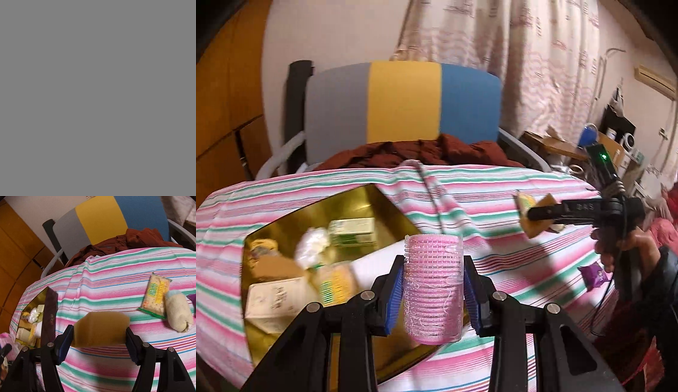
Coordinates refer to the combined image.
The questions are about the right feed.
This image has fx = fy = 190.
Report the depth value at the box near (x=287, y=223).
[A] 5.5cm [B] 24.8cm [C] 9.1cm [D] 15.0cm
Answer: B
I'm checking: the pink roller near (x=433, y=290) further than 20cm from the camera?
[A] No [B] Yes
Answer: A
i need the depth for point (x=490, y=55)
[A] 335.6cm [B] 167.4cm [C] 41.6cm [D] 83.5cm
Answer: D
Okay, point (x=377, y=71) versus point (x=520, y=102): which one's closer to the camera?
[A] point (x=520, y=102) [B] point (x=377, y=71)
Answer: B
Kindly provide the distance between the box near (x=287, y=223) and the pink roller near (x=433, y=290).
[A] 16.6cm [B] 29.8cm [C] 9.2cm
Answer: B
